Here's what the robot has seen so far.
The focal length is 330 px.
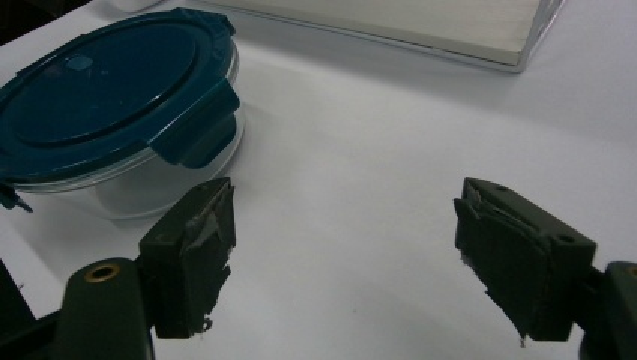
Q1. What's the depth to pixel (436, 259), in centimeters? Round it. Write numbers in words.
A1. sixteen centimetres

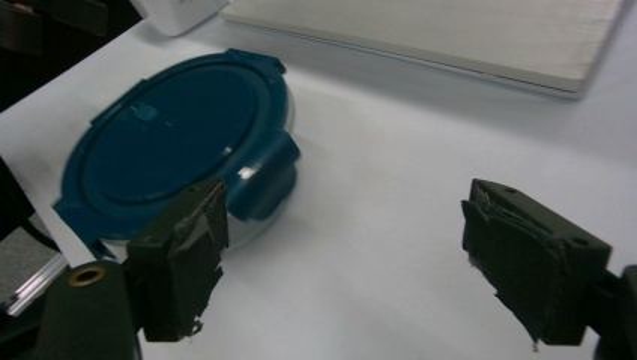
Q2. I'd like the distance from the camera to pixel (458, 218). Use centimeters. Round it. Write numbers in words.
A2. nineteen centimetres

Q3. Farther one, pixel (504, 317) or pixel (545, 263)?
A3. pixel (504, 317)

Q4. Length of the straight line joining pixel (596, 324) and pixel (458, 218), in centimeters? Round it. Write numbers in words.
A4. thirteen centimetres

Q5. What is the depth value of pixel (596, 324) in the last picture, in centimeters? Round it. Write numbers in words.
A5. six centimetres

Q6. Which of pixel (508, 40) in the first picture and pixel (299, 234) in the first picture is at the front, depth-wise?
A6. pixel (299, 234) in the first picture

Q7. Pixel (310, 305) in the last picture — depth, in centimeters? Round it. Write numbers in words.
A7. eighteen centimetres

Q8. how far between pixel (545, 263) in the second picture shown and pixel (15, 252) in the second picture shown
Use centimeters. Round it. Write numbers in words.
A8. one hundred fifty-seven centimetres

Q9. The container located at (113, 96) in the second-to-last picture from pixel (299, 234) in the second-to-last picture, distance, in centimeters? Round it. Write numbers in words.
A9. twelve centimetres

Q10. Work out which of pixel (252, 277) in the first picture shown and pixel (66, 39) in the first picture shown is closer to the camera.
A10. pixel (252, 277) in the first picture shown

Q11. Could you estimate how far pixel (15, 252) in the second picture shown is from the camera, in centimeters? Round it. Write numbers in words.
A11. one hundred fifteen centimetres

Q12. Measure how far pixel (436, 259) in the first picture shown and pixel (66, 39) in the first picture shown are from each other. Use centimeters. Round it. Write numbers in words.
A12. forty-eight centimetres

